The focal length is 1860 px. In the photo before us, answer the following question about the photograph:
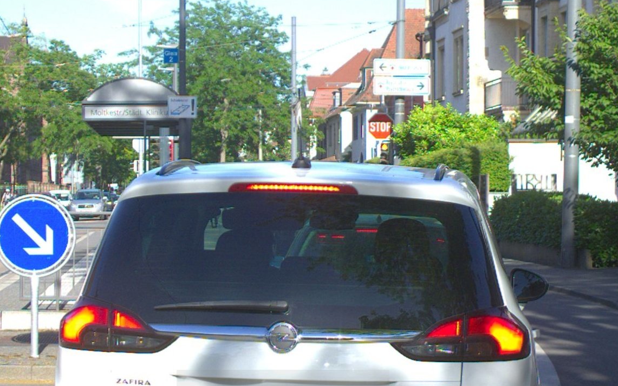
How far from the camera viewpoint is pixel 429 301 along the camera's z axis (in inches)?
245

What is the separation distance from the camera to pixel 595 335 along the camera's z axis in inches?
794

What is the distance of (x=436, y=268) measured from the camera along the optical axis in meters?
6.30

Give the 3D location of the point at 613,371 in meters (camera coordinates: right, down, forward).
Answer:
(2.66, 1.55, 16.25)

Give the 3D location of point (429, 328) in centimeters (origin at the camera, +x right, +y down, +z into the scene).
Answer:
(41, 46, 628)

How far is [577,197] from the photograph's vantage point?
1466 inches

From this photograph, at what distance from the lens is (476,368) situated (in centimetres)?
625

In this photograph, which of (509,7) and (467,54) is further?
(467,54)

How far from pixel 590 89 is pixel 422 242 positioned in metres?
28.9

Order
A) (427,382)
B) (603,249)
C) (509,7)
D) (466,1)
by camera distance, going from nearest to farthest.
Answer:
(427,382)
(603,249)
(509,7)
(466,1)

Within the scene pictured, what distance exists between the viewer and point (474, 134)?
56999 mm

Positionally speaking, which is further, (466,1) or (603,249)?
(466,1)

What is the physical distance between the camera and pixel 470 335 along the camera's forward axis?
625 cm

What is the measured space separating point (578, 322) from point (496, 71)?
4565cm

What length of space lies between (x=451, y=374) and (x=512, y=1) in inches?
2366

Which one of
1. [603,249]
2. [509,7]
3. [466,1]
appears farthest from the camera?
[466,1]

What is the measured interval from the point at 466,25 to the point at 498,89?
5.23m

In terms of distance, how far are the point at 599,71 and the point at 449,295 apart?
29.8 metres

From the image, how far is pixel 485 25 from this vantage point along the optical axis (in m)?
67.5

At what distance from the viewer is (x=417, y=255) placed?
6296mm

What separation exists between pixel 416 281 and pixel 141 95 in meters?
25.4

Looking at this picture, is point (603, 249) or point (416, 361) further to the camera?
point (603, 249)

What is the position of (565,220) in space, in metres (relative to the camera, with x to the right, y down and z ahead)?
(5.06, 0.55, 36.76)
